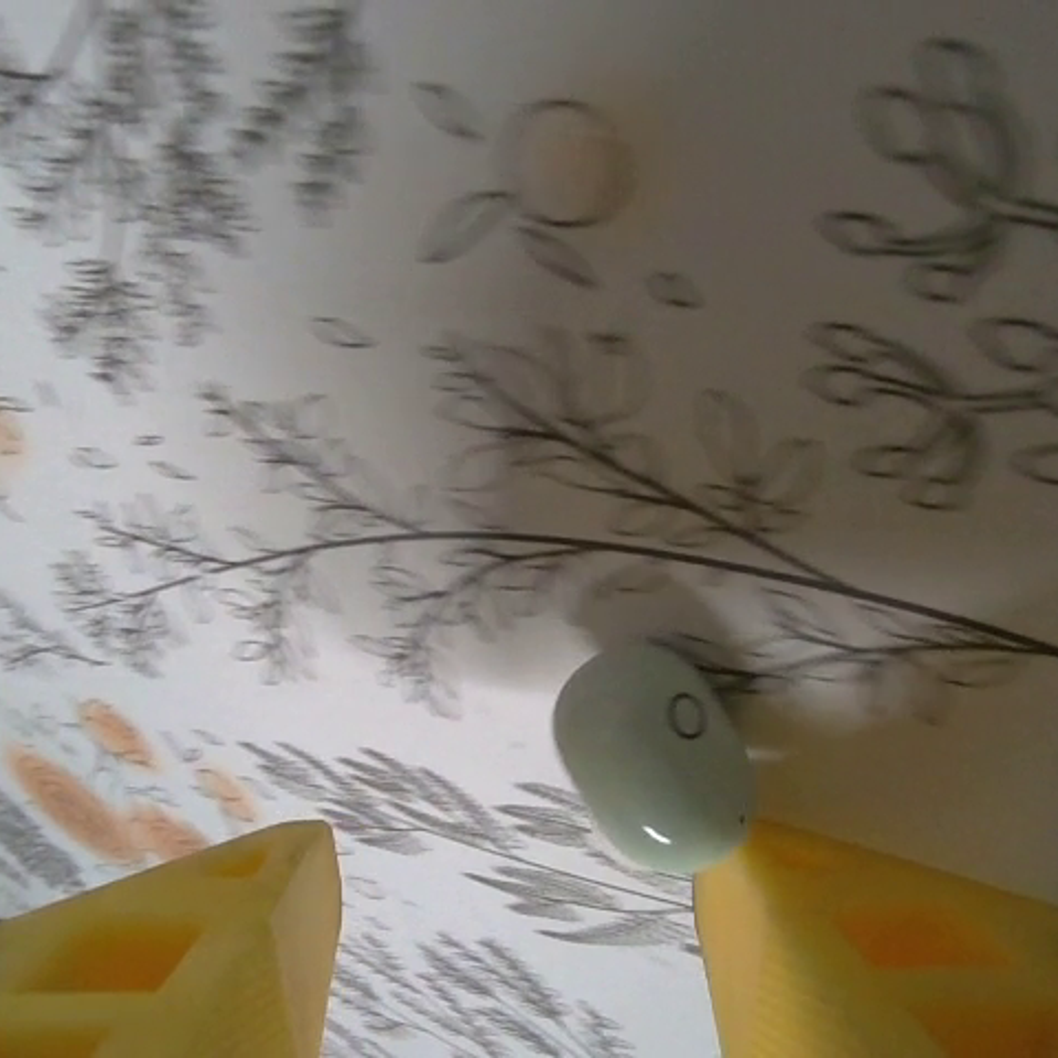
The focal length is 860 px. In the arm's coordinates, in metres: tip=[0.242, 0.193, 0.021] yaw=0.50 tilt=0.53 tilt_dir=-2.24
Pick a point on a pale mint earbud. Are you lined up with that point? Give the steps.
Pale mint earbud: at (655, 754)
Spot straight below the gripper: (567, 770)
Offset right in the image ≈ 0.012 m
Offset up in the image ≈ 0.022 m
Image right, in the arm's axes = (cos(yaw), sin(yaw)) = (cos(0.50), sin(0.50)) = (0.878, 0.479)
Image up, in the arm's axes = (-sin(yaw), cos(yaw)) = (-0.479, 0.878)
Move = offset right × image right + offset up × image up = 0.012 × (0.878, 0.479) + 0.022 × (-0.479, 0.878) = (0.000, 0.025) m
Target = tip + move = (0.242, 0.193) + (0.000, 0.025) = (0.242, 0.218) m
Distance to move = √(0.000² + 0.025²) = 0.025 m
Lined up (within 0.02 m)? 0.025 ≥ 0.02, so no
